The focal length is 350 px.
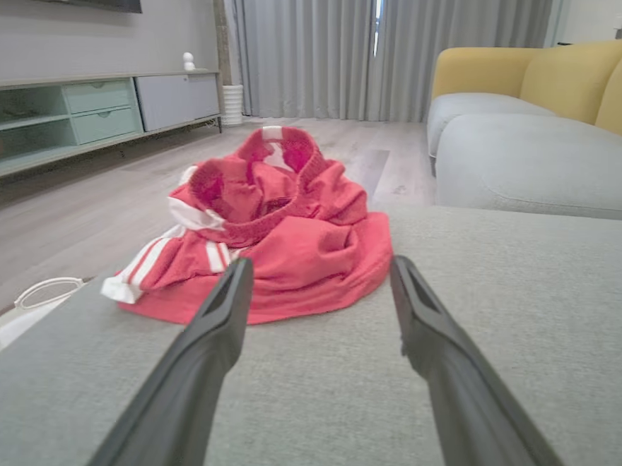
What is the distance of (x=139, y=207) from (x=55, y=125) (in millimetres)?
740

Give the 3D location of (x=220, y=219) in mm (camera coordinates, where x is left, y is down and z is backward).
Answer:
(76, -12, -293)

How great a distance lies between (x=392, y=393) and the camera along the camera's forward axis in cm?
19.6

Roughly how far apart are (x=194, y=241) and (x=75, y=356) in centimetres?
11.8

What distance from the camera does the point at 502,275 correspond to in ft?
0.95

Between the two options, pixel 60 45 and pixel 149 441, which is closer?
pixel 149 441

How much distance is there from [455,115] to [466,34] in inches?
81.73

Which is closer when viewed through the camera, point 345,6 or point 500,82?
point 500,82

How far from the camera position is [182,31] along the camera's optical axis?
2858 mm

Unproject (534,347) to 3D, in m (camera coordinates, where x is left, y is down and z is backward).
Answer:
(-0.146, 0.075, -0.217)

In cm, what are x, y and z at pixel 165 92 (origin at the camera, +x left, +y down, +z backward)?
(94.9, -91.6, -227.4)

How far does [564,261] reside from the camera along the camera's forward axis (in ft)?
0.99

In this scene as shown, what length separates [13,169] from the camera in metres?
1.47

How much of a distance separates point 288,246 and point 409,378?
0.12 meters

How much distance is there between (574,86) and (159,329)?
2.04 metres

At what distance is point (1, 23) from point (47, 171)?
0.76 meters

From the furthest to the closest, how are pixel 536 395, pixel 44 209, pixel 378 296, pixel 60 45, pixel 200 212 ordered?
pixel 60 45, pixel 44 209, pixel 200 212, pixel 378 296, pixel 536 395

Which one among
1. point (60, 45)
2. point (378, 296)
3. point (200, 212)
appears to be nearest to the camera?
point (378, 296)

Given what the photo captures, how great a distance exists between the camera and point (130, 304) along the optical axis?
0.28m

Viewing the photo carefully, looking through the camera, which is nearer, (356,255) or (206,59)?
(356,255)

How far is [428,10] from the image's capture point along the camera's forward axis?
3.14 metres

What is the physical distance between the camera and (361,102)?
3616mm

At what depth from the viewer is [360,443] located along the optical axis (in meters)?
0.17
